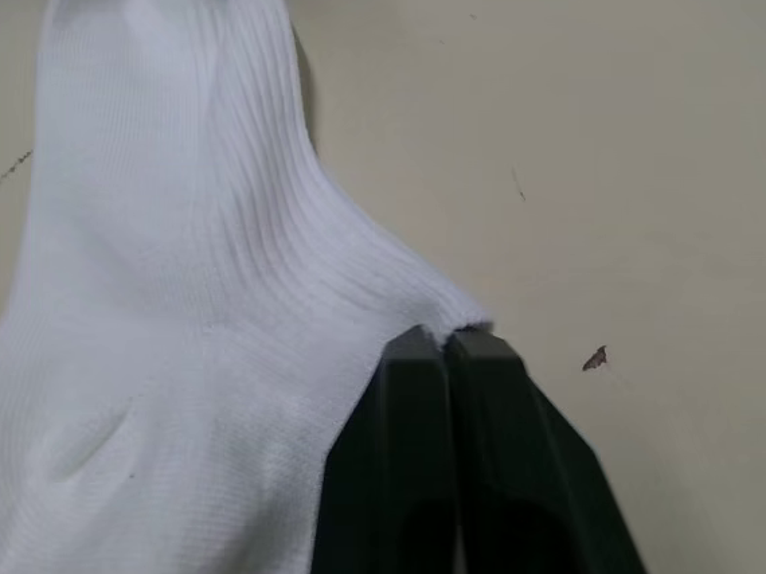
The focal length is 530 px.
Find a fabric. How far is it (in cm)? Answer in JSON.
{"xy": [206, 303], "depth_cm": 10.6}
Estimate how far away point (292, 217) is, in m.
0.115
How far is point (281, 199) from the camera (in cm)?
11.6
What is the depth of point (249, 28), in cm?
14.0
